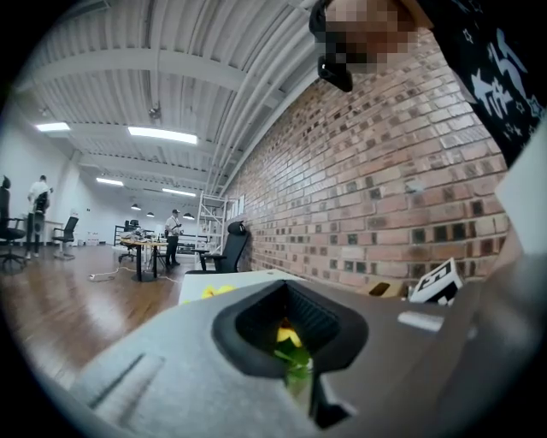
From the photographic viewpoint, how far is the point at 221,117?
1.732 metres

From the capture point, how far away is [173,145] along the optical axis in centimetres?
196.9

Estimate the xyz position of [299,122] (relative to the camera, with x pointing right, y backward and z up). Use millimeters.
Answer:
(167, -913, 770)

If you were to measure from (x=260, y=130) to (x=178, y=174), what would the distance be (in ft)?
9.764

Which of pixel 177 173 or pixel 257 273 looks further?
pixel 177 173

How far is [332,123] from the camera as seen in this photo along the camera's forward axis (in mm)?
637

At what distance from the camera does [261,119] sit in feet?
5.942

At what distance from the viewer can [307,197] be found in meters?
0.762

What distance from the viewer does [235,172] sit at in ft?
8.554

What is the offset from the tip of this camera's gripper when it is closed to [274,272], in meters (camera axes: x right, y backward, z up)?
(-0.035, -0.679, -0.304)

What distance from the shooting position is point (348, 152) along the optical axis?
0.551 m

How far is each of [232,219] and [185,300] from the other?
1961 mm

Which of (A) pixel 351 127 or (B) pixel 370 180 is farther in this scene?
(A) pixel 351 127

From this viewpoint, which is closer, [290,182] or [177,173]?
[290,182]

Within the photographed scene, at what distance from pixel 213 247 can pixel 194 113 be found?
2.813 meters

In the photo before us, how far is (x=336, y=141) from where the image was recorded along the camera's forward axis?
2.014 ft

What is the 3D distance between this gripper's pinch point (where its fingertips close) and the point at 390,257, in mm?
468

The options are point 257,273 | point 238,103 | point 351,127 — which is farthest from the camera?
point 238,103

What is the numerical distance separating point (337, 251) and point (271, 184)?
0.841m

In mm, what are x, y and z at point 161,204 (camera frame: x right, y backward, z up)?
(-4295, -3734, 438)

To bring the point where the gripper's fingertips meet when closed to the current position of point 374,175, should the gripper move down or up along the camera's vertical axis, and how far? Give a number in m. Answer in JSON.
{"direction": "up", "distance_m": 0.221}

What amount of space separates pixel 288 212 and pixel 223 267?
3.522 feet

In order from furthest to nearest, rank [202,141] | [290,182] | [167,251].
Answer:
[167,251] → [202,141] → [290,182]

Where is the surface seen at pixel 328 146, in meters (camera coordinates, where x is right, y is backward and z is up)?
(0.283, -0.658, 0.401)

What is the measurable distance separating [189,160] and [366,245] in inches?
156.45

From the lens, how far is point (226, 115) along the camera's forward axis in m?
1.709

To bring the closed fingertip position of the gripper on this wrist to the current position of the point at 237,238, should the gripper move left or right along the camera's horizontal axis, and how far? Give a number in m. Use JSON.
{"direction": "left", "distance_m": 0.503}
